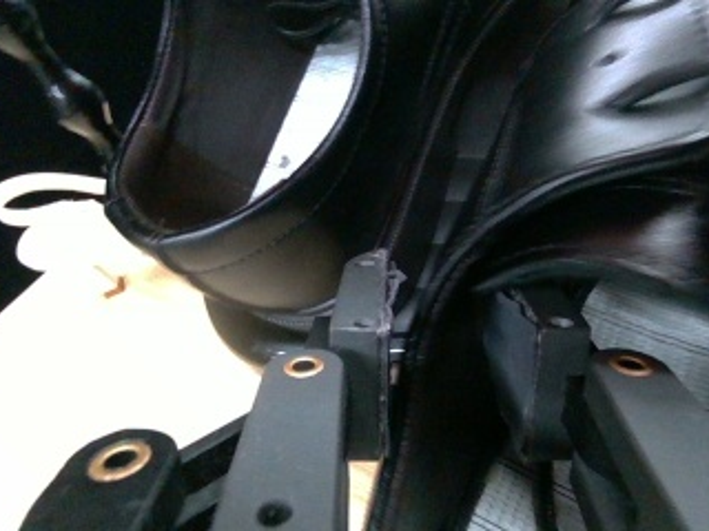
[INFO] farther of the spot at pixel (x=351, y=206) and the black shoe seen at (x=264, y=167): the black shoe seen at (x=264, y=167)
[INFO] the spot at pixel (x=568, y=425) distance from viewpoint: 7 cm
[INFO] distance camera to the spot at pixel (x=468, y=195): 19 cm
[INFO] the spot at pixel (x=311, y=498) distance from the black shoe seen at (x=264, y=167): 17 cm
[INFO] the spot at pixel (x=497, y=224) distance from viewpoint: 8 cm
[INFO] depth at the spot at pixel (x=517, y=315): 8 cm
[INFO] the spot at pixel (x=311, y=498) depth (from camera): 5 cm
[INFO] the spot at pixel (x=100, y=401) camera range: 34 cm
